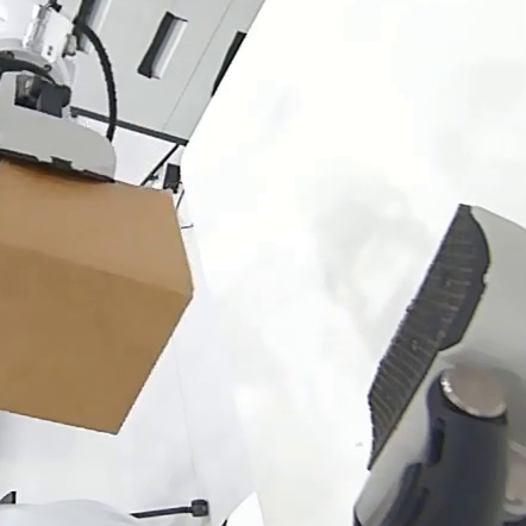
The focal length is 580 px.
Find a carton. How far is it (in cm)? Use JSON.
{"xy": [58, 302], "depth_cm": 20.0}
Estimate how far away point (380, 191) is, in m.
0.43
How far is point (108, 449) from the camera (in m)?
2.47
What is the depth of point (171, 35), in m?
0.95
